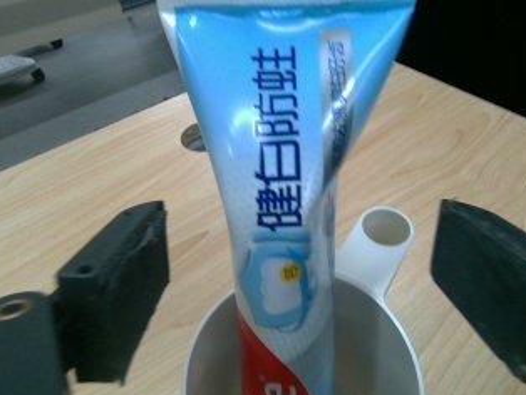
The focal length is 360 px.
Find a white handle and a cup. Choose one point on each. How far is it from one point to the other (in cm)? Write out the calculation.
White handle: at (371, 253), depth ≈ 14.0 cm
Cup: at (377, 372), depth ≈ 14.1 cm
Difference across the image ≈ 4.7 cm
Depth difference = 14.1 − 14.0 = 0.1 cm
Straight-line distance = √(difference across the image² + depth difference²) = √(4.7² + 0.1²) = 4.7 cm
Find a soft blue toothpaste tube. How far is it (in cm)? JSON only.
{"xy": [283, 62], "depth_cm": 8.7}
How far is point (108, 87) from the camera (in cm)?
166.8
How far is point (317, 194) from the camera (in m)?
0.086
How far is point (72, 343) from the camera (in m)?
0.067
